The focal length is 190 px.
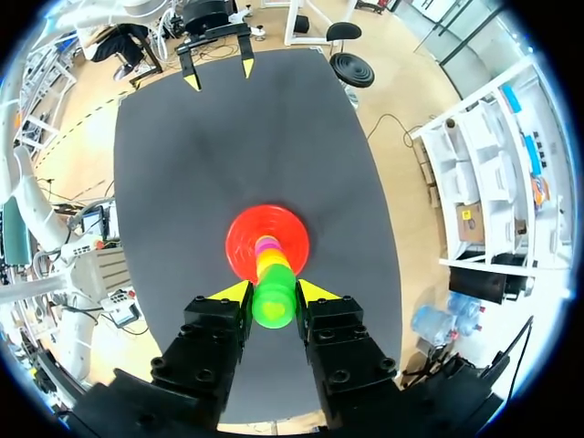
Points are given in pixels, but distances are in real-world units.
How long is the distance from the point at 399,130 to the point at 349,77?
2.289 feet

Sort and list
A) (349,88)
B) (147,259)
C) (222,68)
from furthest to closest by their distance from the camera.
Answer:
(349,88) → (222,68) → (147,259)

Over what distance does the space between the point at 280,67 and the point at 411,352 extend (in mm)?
2267

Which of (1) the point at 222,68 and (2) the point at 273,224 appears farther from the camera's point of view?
(1) the point at 222,68

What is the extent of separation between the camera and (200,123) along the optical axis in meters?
0.41

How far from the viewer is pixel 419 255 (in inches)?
47.30

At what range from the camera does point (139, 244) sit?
0.37 m

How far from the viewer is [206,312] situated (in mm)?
75

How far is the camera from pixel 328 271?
404mm

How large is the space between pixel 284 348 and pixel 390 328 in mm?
297

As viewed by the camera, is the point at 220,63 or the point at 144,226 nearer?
the point at 144,226

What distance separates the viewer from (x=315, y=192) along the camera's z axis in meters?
0.42

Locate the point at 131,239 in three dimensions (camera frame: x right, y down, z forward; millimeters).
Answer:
(-369, 66, 371)

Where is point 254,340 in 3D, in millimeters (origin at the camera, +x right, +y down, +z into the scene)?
(-62, 296, 374)

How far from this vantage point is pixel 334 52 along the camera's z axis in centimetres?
120.6

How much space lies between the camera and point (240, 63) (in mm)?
429

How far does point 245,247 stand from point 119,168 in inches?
16.42
